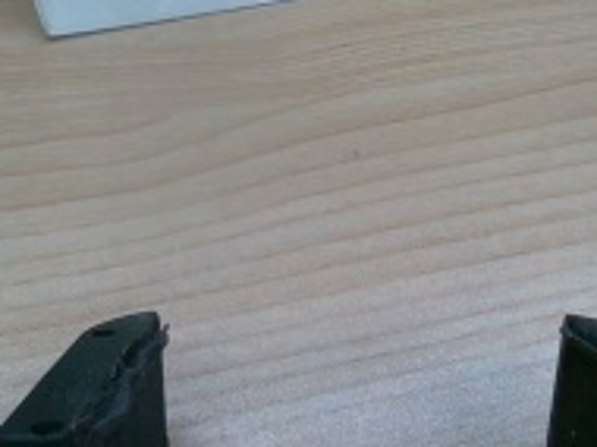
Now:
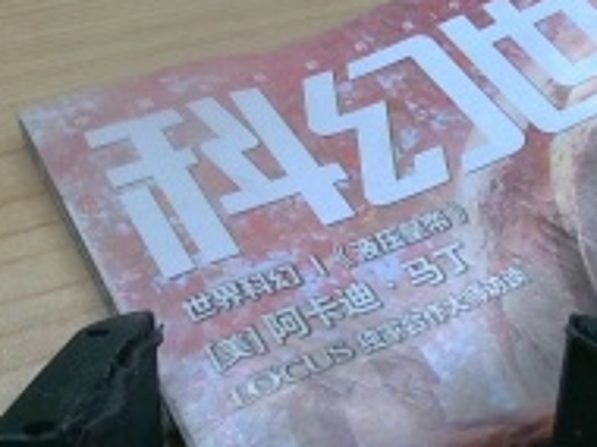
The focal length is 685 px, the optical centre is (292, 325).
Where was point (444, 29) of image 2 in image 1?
out of view
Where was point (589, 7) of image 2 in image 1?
out of view
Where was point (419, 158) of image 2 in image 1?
out of view
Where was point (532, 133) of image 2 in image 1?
out of view
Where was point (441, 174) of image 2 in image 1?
out of view
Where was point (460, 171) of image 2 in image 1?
out of view
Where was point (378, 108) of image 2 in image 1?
out of view
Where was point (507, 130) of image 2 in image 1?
out of view
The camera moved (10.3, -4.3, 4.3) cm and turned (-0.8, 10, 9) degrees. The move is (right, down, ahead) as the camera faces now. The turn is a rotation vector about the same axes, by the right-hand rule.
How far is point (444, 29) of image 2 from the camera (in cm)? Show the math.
Same point in image 1: out of view, so can't triangulate
Estimated depth ~ 16.1 cm
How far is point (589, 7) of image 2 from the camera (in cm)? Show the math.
Same point in image 1: out of view, so can't triangulate
Estimated depth ~ 15.9 cm
